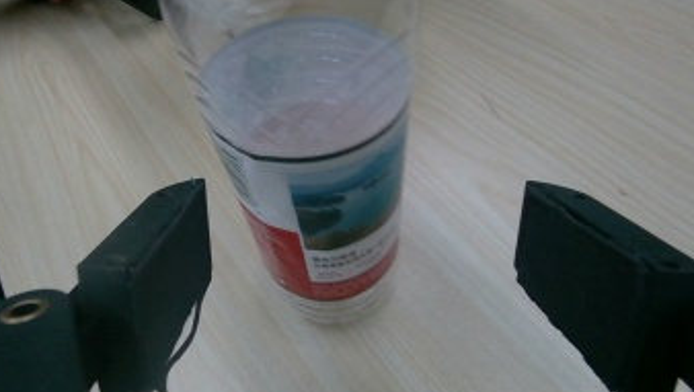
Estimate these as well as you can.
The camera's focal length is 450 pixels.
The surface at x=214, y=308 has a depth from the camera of twenty-two centimetres.
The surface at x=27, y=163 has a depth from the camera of twenty-eight centimetres.
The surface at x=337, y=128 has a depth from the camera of eleven centimetres.
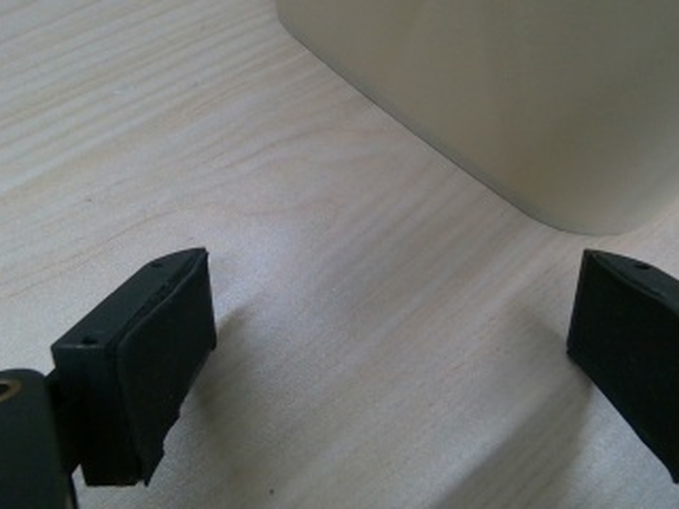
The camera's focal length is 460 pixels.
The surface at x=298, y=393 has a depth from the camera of thirteen centimetres.
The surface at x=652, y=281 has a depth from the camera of nine centimetres.
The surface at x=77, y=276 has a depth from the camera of fifteen centimetres.
